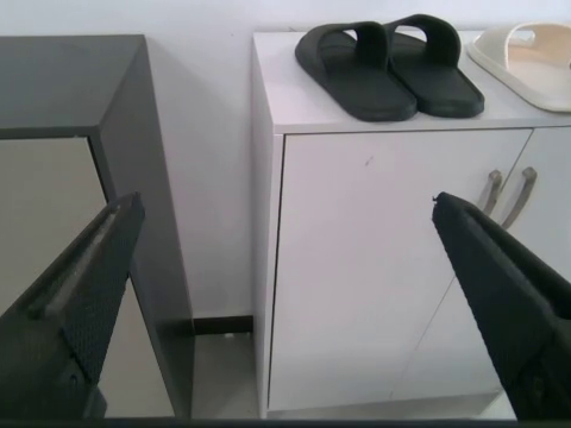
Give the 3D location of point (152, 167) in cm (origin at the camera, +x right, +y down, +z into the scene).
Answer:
(-16.3, -5.7, 46.7)

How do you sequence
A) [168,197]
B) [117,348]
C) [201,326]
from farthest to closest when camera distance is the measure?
[201,326], [168,197], [117,348]

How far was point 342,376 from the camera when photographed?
592mm

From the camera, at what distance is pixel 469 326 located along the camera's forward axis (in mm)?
533

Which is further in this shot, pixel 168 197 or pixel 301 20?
pixel 168 197

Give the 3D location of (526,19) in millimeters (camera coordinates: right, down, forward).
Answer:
(300, -243, 504)

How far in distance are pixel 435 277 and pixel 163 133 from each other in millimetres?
397

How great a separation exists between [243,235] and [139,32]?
356mm

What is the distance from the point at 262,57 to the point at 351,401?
1.840 ft

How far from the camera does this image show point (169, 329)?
544mm

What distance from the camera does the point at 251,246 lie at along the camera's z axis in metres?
0.655

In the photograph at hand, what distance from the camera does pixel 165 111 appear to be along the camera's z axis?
517 mm

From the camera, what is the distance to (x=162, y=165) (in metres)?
0.536

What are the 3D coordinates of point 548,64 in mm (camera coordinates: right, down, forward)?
(246, -140, 378)

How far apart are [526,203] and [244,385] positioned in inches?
24.51

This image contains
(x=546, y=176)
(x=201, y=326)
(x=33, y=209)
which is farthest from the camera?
(x=201, y=326)

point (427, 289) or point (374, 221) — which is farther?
point (427, 289)

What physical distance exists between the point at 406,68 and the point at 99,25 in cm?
34.3

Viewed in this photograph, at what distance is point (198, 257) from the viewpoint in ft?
2.304

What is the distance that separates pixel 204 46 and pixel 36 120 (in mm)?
253

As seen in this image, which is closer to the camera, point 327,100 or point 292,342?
point 327,100

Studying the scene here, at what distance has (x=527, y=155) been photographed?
0.348m

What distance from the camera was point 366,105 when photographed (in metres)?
0.304
